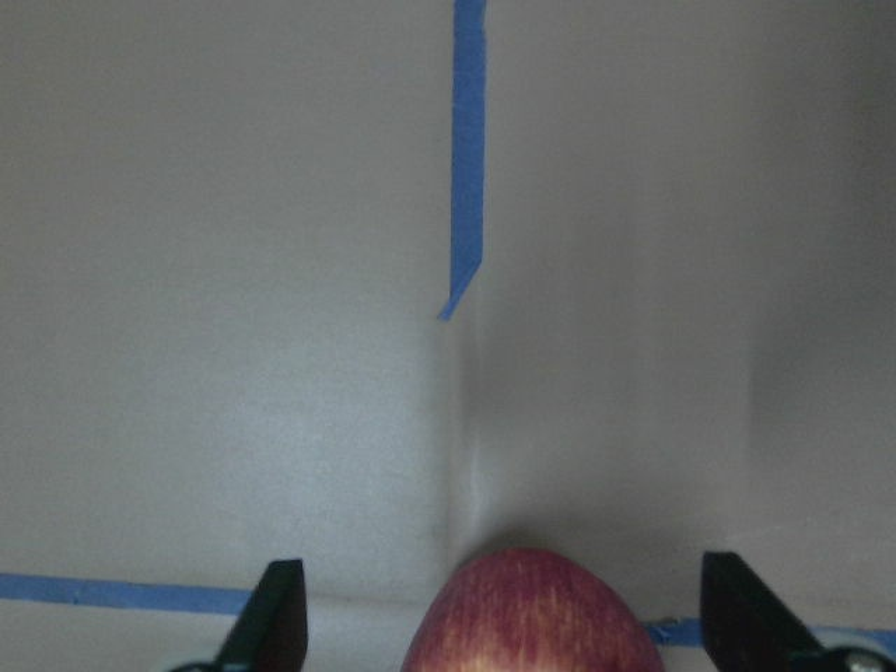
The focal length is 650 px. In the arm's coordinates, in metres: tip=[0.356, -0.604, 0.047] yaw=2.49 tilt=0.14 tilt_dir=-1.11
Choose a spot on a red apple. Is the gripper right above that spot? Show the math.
Red apple: at (521, 609)
Spot straight below the gripper: (507, 507)
Gap right in the image ≈ 0.005 m
Gap up in the image ≈ -0.015 m
Image right, in the arm's axes = (cos(yaw), sin(yaw)) = (cos(2.49), sin(2.49)) = (-0.795, 0.606)
Image up, in the arm's axes = (-sin(yaw), cos(yaw)) = (-0.606, -0.795)
Move = gap right × image right + gap up × image up = 0.005 × (-0.795, 0.606) + (-0.015) × (-0.606, -0.795) = (0.005, 0.015) m
Goal = tip + move = (0.356, -0.604) + (0.005, 0.015) = (0.361, -0.589) m
Length of the move = √(0.005² + 0.015²) = 0.016 m
Lined up (within 0.02 m)? 0.016 < 0.02, so yes
